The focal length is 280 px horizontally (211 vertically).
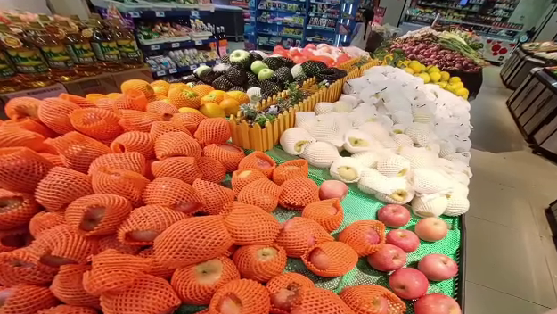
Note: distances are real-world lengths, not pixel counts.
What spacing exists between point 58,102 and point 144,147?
0.859 ft

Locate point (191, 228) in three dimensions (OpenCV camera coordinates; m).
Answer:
(-0.137, 0.149, 0.441)

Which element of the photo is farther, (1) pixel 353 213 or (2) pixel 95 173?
(1) pixel 353 213

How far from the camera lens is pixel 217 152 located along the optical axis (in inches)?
31.68

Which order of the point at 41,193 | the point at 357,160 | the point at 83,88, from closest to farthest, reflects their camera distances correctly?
1. the point at 41,193
2. the point at 357,160
3. the point at 83,88

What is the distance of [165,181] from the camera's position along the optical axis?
58.3 centimetres

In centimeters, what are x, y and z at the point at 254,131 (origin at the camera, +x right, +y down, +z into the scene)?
(-5.9, -8.3, 81.4)

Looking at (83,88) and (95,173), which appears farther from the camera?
(83,88)

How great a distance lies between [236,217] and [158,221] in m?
0.12

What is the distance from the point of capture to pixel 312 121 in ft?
2.96

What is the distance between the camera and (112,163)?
0.63m

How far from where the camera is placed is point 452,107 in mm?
1527

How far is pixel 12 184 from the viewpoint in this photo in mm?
561

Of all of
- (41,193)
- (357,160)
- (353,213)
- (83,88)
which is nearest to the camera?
(41,193)

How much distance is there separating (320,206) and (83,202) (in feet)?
1.39

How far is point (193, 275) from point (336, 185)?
16.87 inches

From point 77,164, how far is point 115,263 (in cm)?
36.6

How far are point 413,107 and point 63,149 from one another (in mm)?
1128

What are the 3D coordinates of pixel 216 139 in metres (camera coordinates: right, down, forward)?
(-0.166, -0.055, 0.832)

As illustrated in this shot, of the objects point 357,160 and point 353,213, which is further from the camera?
point 357,160

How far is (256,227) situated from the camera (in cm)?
49.1

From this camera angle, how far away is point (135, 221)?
1.550 ft

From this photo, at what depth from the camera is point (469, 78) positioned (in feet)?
11.27
